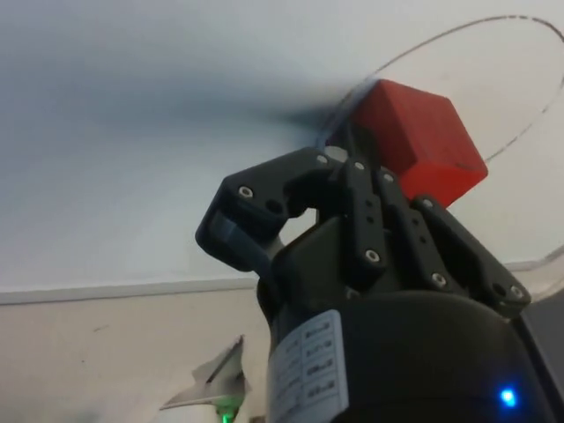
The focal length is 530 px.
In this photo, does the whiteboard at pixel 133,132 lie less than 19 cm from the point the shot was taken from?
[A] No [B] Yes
[A] No
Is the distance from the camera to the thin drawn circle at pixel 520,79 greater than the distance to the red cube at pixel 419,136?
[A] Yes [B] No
[A] Yes
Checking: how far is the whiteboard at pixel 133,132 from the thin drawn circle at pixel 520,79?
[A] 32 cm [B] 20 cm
[B] 20 cm
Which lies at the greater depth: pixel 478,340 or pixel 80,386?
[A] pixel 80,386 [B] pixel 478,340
[A] pixel 80,386
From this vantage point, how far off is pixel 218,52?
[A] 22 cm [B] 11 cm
[A] 22 cm
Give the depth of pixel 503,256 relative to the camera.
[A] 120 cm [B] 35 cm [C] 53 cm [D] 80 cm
[C] 53 cm
